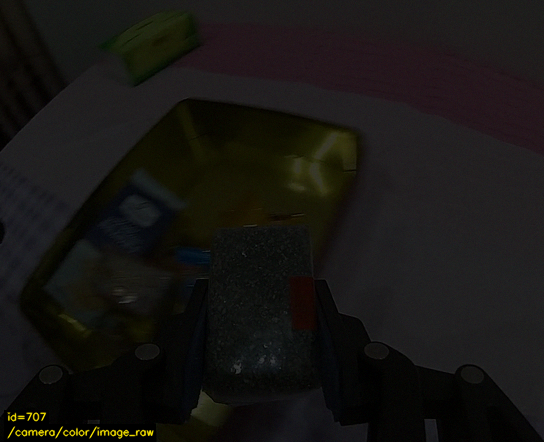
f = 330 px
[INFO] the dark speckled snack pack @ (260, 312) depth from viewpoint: 0.103 m.
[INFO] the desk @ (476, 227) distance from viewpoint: 0.222 m.
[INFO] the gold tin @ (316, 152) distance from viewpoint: 0.266 m.
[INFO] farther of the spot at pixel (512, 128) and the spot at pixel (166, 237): The spot at pixel (512, 128).
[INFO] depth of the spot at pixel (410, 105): 0.309 m.
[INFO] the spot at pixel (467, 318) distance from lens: 0.186 m.
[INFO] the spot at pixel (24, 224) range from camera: 0.289 m.
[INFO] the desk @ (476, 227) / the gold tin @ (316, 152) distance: 0.145 m.
